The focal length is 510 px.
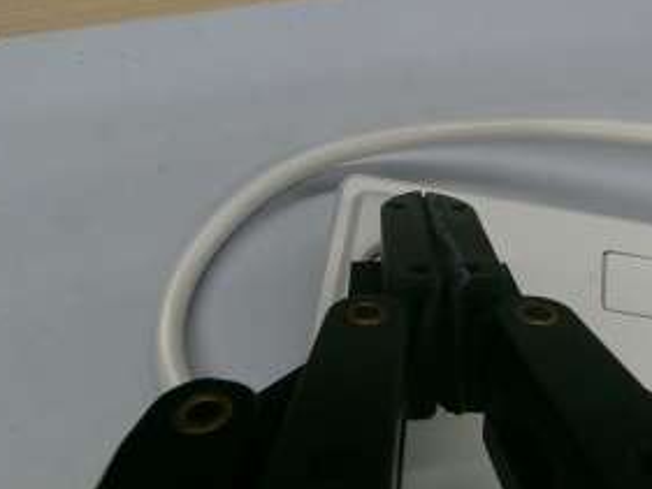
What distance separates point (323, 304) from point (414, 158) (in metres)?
0.065

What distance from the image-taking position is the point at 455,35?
0.517 feet

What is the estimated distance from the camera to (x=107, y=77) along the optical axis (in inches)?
6.42

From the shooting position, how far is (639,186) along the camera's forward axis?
0.447ft

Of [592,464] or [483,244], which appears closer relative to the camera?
[592,464]

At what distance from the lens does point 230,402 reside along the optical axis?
0.063 meters

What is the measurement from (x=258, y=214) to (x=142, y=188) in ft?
0.113

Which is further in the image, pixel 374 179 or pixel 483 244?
pixel 374 179

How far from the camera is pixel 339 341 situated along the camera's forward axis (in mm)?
68

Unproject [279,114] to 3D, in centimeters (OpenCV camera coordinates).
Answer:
(-1.3, -3.9, 15.4)

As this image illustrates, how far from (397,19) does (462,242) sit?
0.348 ft

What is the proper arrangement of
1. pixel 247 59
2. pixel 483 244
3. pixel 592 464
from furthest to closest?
1. pixel 247 59
2. pixel 483 244
3. pixel 592 464

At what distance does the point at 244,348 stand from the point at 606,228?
0.307 ft

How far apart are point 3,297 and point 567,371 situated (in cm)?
14.1

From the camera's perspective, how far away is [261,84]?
15.8 centimetres

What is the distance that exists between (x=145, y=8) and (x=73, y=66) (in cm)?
4.6

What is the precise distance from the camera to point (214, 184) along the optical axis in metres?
0.149

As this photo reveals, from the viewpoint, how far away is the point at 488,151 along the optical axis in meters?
0.143

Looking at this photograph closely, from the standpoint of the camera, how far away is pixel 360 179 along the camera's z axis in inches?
4.62

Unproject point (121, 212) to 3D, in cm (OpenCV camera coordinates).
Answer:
(-5.6, -0.9, 14.8)

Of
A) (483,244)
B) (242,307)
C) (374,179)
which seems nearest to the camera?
(483,244)

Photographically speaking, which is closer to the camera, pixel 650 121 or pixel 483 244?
pixel 483 244

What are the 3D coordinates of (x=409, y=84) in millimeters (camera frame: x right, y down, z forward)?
(26, -50, 154)
